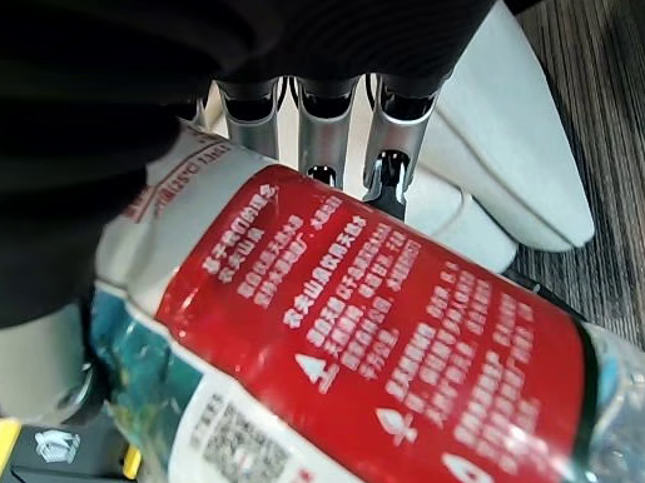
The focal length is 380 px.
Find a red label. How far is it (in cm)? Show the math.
Location: (421, 368)
Edge pixels: (193, 251), (570, 455)
Apparent span = sqrt((570 - 193)**2 + (455 - 251)**2) = 429 px
Physical span ~ 7.5 cm
Distance from the camera = focal length * physical span / apparent span = 380 * 7.5 / 429 = 6.6 cm
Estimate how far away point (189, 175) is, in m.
0.085
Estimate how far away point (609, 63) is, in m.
0.600
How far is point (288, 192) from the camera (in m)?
0.085
